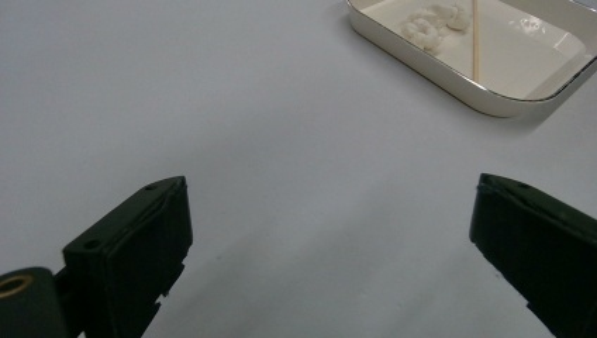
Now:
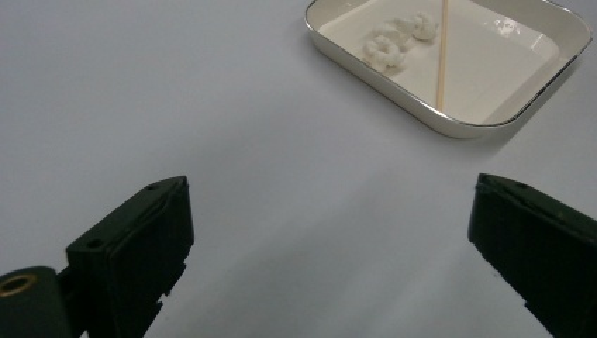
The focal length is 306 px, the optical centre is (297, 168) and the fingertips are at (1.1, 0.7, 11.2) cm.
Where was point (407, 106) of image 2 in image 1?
[445, 83]
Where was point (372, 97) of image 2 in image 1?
[410, 75]
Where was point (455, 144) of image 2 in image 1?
[491, 122]
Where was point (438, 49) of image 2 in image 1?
[471, 38]
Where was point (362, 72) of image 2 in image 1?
[402, 50]
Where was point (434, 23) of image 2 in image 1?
[468, 13]
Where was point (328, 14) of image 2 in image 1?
[367, 0]
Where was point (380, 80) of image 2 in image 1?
[422, 56]
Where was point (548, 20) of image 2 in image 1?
[574, 19]
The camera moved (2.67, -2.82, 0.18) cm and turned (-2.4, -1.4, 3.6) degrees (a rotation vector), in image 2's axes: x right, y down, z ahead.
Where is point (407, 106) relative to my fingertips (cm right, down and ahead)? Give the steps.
Same point in image 1: (445, 83)
Lens distortion: small
Without the rotation = (445, 83) rotated by (2.4, 1.4, -3.6) degrees = (450, 58)
Parallax in y = 58 − 106 = -48 px
Pixels from centre = 58 − 168 = -110 px
Depth = (focal length × move down − pixels from centre × move ahead) / parallax = (306 × (-2.82) − (-110) × 0.18) / (-48) = (-862.92 − (-19.8)) / (-48) = -843.12 / (-48) = 17.6 cm
Right of the camera = (x − centre x) × depth / focal length = (407 − 297) × 17.6 / 306 = 6.3 cm
Down from the camera = (y − centre y) × depth / focal length = (106 − 168) × 17.6 / 306 = -3.6 cm
Offset = (right, down, depth) − fingertips = (6.3, -3.6, 17.6) − (1.1, 0.7, 11.2) = (5.2, -4.3, 6.4) cm
Is that point where the fingertips would close? no
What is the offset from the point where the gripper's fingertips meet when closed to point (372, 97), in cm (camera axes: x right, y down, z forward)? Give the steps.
Same point in image 1: (410, 75)
Lens distortion: small
Without the rotation = (410, 75) rotated by (2.4, 1.4, -3.6) degrees = (414, 53)
Parallax in y = 53 − 97 = -44 px
Pixels from centre = 53 − 168 = -115 px
Depth = (focal length × move down − pixels from centre × move ahead) / parallax = (306 × (-2.82) − (-115) × 0.18) / (-44) = (-862.92 − (-20.7)) / (-44) = -842.22 / (-44) = 19.1 cm
Right of the camera = (x − centre x) × depth / focal length = (372 − 297) × 19.1 / 306 = 4.7 cm
Down from the camera = (y − centre y) × depth / focal length = (97 − 168) × 19.1 / 306 = -4.4 cm
Offset = (right, down, depth) − fingertips = (4.7, -4.4, 19.1) − (1.1, 0.7, 11.2) = (3.6, -5.1, 7.9) cm
Is that point where the fingertips would close? no
